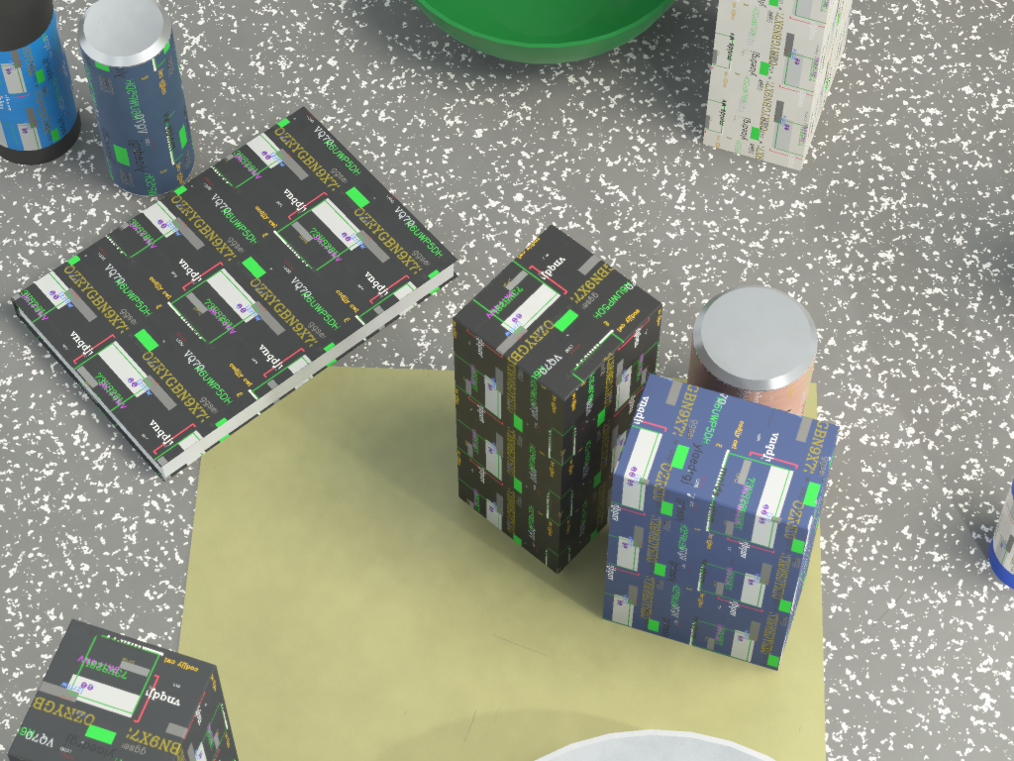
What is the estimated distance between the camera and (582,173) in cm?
154.1

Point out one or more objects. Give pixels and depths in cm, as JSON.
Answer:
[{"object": "can", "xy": [137, 94], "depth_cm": 144.2}]

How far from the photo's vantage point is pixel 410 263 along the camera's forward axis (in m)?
1.485

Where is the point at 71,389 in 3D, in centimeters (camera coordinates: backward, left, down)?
(-146.2, 25.1, 0.5)

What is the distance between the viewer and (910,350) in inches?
58.10

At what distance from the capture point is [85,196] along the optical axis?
1.532 metres

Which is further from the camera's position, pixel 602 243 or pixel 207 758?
pixel 602 243

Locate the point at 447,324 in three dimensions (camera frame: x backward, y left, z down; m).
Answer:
(-1.485, 0.035, -0.033)

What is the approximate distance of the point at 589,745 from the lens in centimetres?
130.0

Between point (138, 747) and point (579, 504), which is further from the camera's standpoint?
point (579, 504)

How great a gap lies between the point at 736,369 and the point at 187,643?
334 millimetres

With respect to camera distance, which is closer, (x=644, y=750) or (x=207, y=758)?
(x=207, y=758)

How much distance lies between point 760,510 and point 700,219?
332mm

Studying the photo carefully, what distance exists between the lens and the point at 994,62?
5.199ft

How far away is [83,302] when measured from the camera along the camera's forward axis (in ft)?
4.826

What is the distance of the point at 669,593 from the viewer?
1.333 meters

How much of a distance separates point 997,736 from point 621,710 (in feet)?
0.660

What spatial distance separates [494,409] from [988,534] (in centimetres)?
30.5
